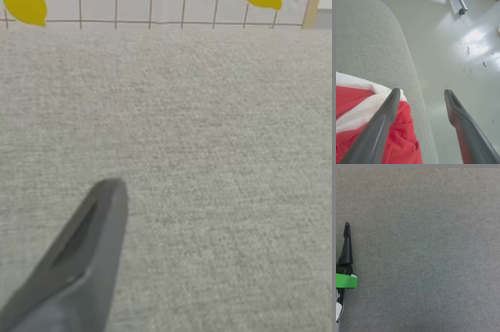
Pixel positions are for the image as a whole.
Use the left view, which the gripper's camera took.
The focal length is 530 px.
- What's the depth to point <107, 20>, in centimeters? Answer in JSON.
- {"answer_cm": 74.4}
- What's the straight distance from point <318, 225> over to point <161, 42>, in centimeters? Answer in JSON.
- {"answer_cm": 12.7}
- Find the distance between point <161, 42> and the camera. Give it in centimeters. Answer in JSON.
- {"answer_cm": 23.5}
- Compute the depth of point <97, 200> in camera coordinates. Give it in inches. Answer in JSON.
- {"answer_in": 3.9}
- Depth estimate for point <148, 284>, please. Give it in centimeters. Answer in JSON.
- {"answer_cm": 12.2}
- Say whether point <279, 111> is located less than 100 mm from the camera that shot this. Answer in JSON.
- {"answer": false}
